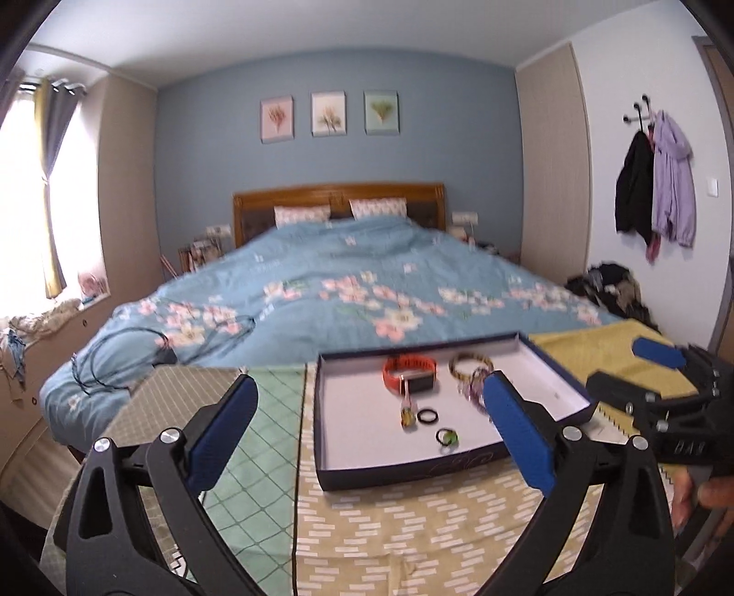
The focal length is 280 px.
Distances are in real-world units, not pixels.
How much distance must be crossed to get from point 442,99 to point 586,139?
1.32m

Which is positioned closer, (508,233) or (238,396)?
(238,396)

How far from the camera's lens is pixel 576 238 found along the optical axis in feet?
5.66

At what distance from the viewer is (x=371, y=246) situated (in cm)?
171.1

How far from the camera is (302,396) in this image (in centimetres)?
31.8

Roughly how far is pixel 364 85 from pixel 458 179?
3.945 ft

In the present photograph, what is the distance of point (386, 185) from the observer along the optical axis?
86.84 inches

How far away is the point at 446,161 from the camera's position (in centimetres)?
224.0

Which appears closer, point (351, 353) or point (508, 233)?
point (351, 353)

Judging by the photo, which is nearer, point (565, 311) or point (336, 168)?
point (565, 311)

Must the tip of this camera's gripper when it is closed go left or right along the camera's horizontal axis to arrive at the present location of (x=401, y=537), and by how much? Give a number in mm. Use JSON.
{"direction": "right", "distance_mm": 23}

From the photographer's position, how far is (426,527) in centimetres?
15.6

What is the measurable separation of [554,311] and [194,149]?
2913 millimetres

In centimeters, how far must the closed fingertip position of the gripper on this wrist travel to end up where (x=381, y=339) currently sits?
44.5

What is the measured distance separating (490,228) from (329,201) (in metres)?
1.50

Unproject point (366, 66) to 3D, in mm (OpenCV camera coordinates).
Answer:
(-30, -2043, 1905)

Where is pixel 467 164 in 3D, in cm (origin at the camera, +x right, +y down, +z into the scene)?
(87.8, -118.2, 225.9)

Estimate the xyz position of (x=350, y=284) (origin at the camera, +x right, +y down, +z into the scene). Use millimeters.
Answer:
(-61, -36, 883)

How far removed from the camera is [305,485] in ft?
0.64

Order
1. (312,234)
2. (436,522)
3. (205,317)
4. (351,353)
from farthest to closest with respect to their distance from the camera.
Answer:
(312,234), (205,317), (351,353), (436,522)

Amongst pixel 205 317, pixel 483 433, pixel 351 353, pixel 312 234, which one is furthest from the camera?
pixel 312 234

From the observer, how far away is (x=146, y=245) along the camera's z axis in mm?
2020

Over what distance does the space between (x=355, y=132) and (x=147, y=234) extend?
7.071ft

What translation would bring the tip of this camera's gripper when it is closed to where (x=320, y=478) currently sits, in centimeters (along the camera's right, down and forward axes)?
(-3.8, 10.8, 5.4)

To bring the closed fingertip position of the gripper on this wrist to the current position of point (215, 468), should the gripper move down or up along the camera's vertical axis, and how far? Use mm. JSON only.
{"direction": "down", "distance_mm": 19}

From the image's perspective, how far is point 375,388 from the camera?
12.98 inches

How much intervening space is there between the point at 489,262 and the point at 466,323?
72.3cm
